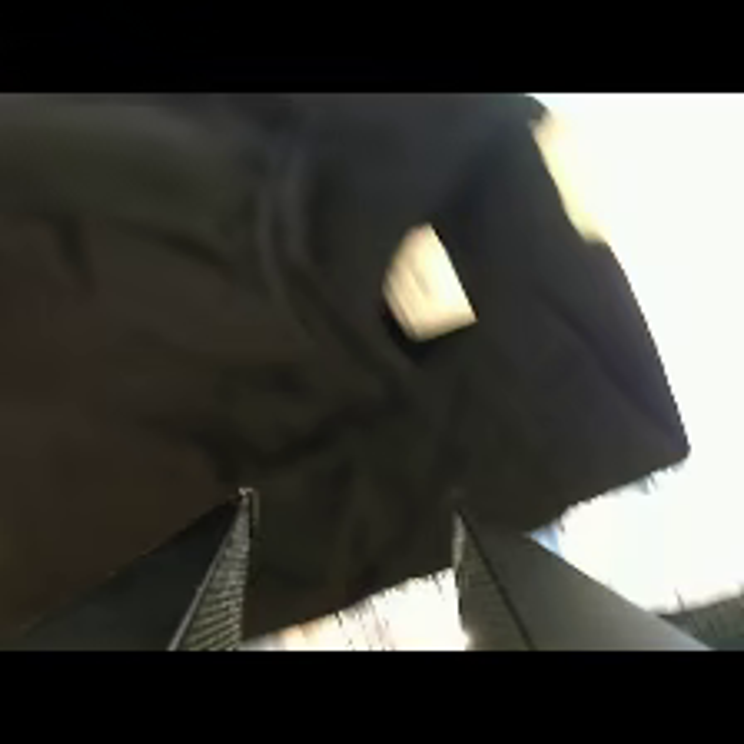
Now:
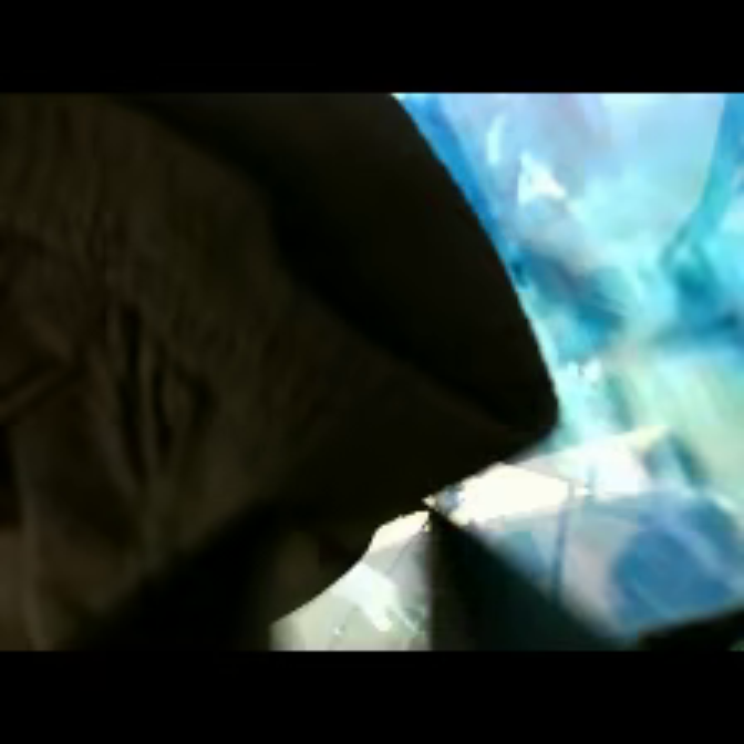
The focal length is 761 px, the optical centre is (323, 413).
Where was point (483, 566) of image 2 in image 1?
on the gripper
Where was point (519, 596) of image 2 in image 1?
on the gripper
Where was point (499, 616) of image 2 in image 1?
on the gripper
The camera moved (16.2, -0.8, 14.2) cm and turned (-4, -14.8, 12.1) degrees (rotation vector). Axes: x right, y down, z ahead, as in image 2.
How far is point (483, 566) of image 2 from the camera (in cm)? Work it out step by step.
Same point in image 1: it moves with the camera, so can't triangulate
Depth by eye ≈ 12.7 cm
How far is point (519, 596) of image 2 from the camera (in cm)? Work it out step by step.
Same point in image 1: it moves with the camera, so can't triangulate
Depth by eye ≈ 11.6 cm
